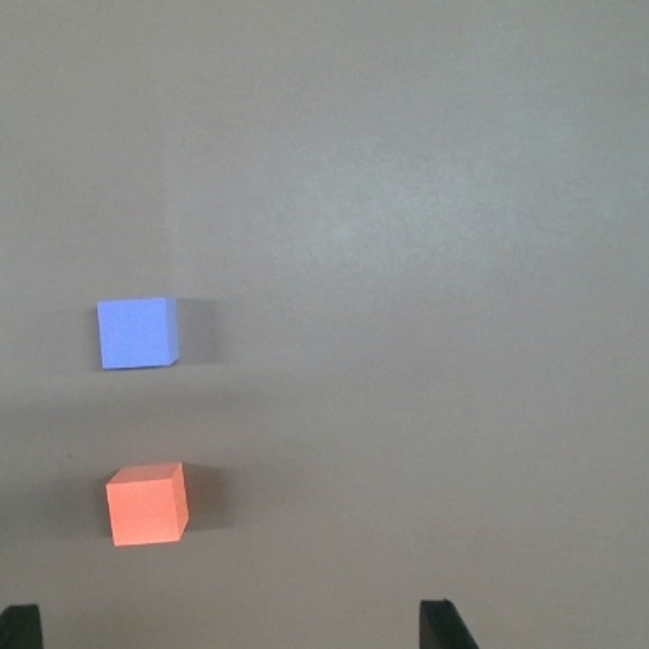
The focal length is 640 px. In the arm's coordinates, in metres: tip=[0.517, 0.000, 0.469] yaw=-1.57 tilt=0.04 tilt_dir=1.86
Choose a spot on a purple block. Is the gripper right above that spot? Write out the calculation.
Purple block: at (139, 331)
Where the gripper would land: (276, 378)
Offset right in the picture ≈ -0.120 m
Offset up in the picture ≈ 0.052 m
Picture right, in the arm's axes = (cos(yaw), sin(yaw)) = (cos(-1.57), sin(-1.57)) = (0.001, -1.000)
Picture up, in the arm's axes = (-sin(yaw), cos(yaw)) = (1.000, 0.001)
Move = offset right · picture right + offset up · picture up = -0.120 · (0.001, -1.000) + 0.052 · (1.000, 0.001) = (0.052, 0.120) m
New position = tip + move = (0.517, 0.000) + (0.052, 0.120) = (0.569, 0.120) m
Length of the move = √(0.052² + 0.120²) = 0.131 m
Lined up (within 0.02 m)? 0.131 ≥ 0.02, so no
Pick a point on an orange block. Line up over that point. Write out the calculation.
Orange block: at (149, 504)
Where the gripper would land: (276, 378)
Offset right in the picture ≈ -0.119 m
Offset up in the picture ≈ -0.108 m
Picture right, in the arm's axes = (cos(yaw), sin(yaw)) = (cos(-1.57), sin(-1.57)) = (0.001, -1.000)
Picture up, in the arm's axes = (-sin(yaw), cos(yaw)) = (1.000, 0.001)
Move = offset right · picture right + offset up · picture up = -0.119 · (0.001, -1.000) + (-0.108) · (1.000, 0.001) = (-0.108, 0.119) m
New position = tip + move = (0.517, 0.000) + (-0.108, 0.119) = (0.409, 0.119) m
Length of the move = √((-0.108)² + 0.119²) = 0.161 m
Lined up before the move (within 0.02 m)? 0.161 ≥ 0.02, so no
